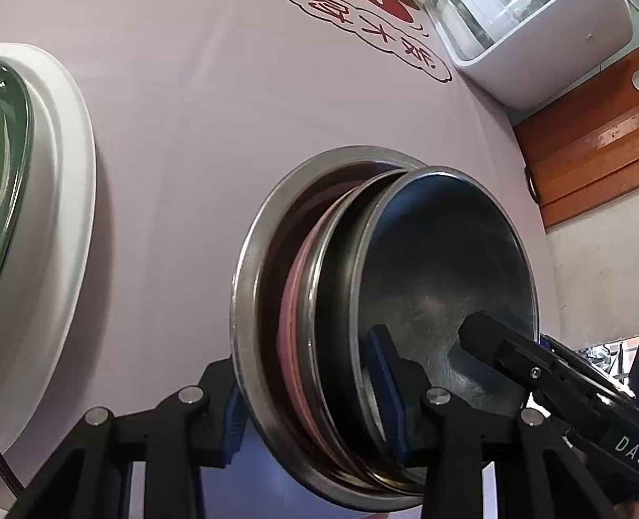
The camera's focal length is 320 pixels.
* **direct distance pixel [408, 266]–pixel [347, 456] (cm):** 8.4
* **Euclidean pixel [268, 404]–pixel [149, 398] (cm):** 6.2
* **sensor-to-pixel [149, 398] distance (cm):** 10.9
